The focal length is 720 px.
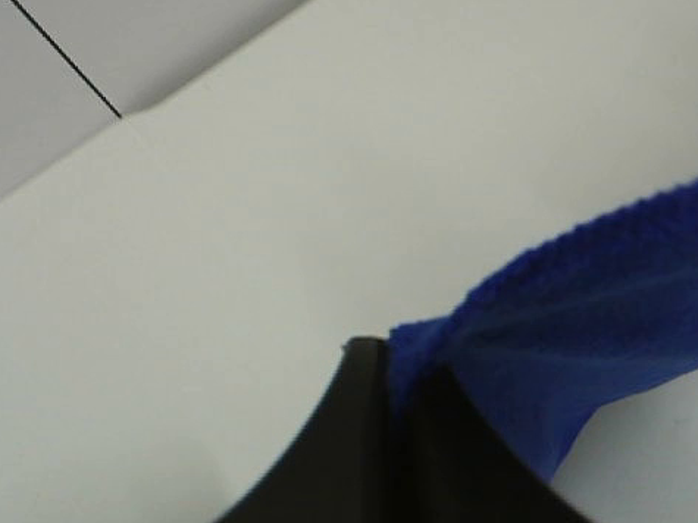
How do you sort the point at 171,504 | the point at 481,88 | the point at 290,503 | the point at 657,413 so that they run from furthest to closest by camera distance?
1. the point at 481,88
2. the point at 171,504
3. the point at 657,413
4. the point at 290,503

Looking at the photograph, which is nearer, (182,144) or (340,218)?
(340,218)

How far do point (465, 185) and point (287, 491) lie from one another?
2.118ft

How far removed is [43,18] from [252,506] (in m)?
0.881

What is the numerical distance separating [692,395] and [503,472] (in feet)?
1.682

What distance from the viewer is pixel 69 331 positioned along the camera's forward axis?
78.3cm

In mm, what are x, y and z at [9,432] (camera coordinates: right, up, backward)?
(-325, -162, -738)

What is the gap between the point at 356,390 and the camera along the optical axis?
0.099m

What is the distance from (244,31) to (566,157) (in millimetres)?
504

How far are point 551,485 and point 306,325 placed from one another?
259 millimetres

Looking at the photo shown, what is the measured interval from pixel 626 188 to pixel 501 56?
0.232 meters

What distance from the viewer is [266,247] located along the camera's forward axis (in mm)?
749

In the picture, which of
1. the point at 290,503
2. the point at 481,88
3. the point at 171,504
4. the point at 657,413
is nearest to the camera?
the point at 290,503

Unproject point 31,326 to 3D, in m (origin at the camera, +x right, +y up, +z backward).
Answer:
(-0.336, -0.068, -0.805)

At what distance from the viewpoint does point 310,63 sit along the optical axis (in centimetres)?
89.0

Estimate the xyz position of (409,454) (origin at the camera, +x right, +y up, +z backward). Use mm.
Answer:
(8, -24, -93)

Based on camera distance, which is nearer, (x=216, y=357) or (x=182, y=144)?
(x=216, y=357)

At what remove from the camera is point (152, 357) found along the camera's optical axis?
0.725m

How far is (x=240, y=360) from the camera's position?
2.253ft

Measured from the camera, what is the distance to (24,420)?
73.9 centimetres

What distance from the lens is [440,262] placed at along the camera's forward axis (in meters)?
0.667

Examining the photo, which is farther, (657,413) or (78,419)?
(78,419)

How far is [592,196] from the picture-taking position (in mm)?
647
